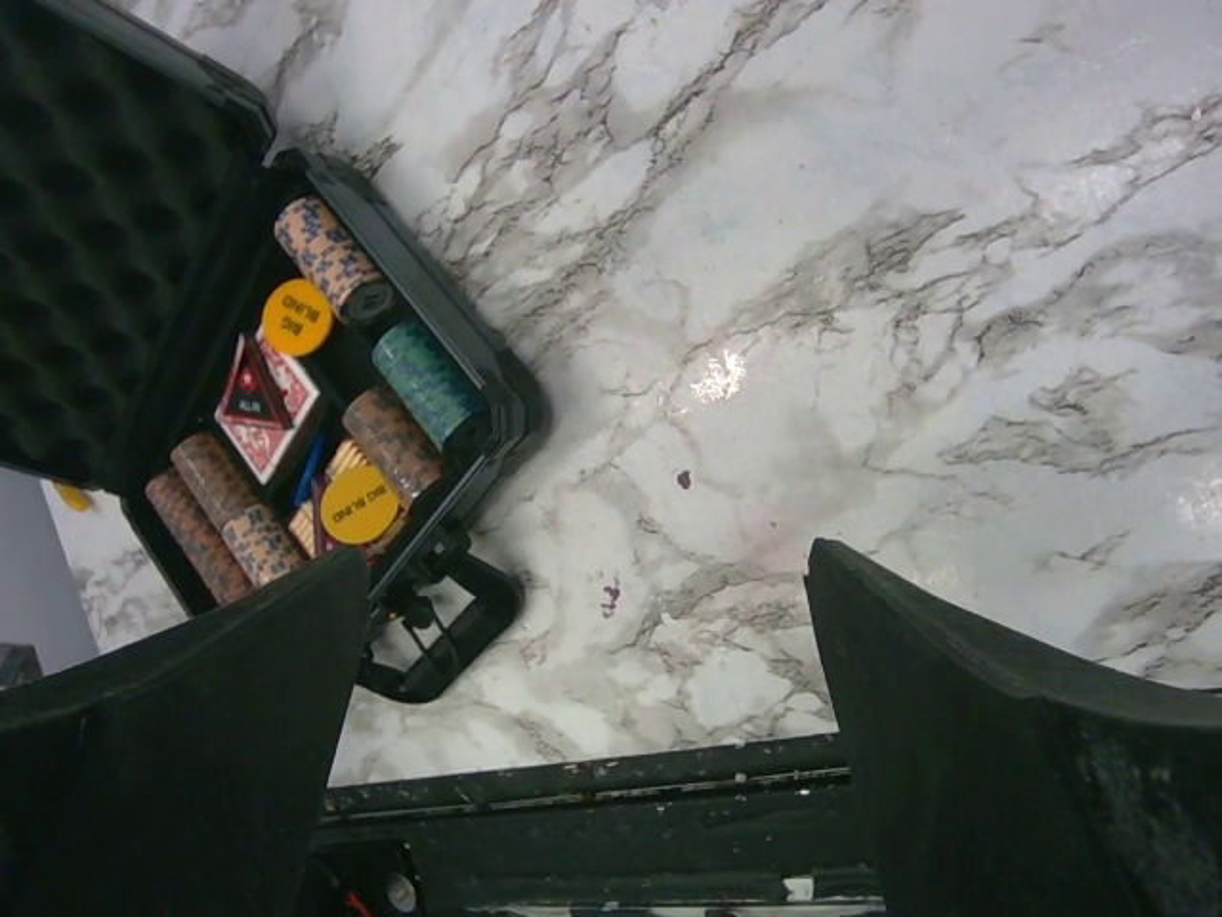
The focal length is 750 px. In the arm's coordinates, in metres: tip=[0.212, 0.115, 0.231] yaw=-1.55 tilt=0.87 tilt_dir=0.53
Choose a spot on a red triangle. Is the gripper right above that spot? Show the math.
Red triangle: pixel (252, 400)
Going straight down, the gripper lands at: (852, 443)
Offset right in the image ~ -0.372 m
Offset up in the image ~ 0.018 m
Image right, in the arm's axes = (cos(yaw), sin(yaw)) = (cos(-1.55), sin(-1.55)) = (0.021, -1.000)
Image up, in the arm's axes = (-sin(yaw), cos(yaw)) = (1.000, 0.021)
Move = offset right * image right + offset up * image up = -0.372 * (0.021, -1.000) + 0.018 * (1.000, 0.021) = (0.010, 0.372) m
Target = tip + move = (0.212, 0.115) + (0.010, 0.372) = (0.222, 0.487) m
Length of the move = sqrt(0.010**2 + 0.372**2) = 0.372 m
Lined up (within 0.02 m)? 0.372 >= 0.02, so no
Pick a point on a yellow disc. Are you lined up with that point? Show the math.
Yellow disc: pixel (298, 319)
Going straight down, the gripper lands at: (852, 443)
Offset right in the image ~ -0.331 m
Offset up in the image ~ 0.068 m
Image right, in the arm's axes = (cos(yaw), sin(yaw)) = (cos(-1.55), sin(-1.55)) = (0.021, -1.000)
Image up, in the arm's axes = (-sin(yaw), cos(yaw)) = (1.000, 0.021)
Move = offset right * image right + offset up * image up = -0.331 * (0.021, -1.000) + 0.068 * (1.000, 0.021) = (0.061, 0.332) m
Target = tip + move = (0.212, 0.115) + (0.061, 0.332) = (0.273, 0.447) m
Length of the move = sqrt(0.061**2 + 0.332**2) = 0.338 m
Lined up (within 0.02 m)? 0.338 >= 0.02, so no
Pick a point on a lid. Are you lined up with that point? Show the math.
Lid: pixel (134, 134)
Going straight down, the gripper lands at: (852, 443)
Offset right in the image ~ -0.366 m
Offset up in the image ~ 0.168 m
Image right, in the arm's axes = (cos(yaw), sin(yaw)) = (cos(-1.55), sin(-1.55)) = (0.021, -1.000)
Image up, in the arm's axes = (-sin(yaw), cos(yaw)) = (1.000, 0.021)
Move = offset right * image right + offset up * image up = -0.366 * (0.021, -1.000) + 0.168 * (1.000, 0.021) = (0.160, 0.370) m
Target = tip + move = (0.212, 0.115) + (0.160, 0.370) = (0.372, 0.485) m
Length of the move = sqrt(0.160**2 + 0.370**2) = 0.403 m
Lined up (within 0.02 m)? 0.403 >= 0.02, so no
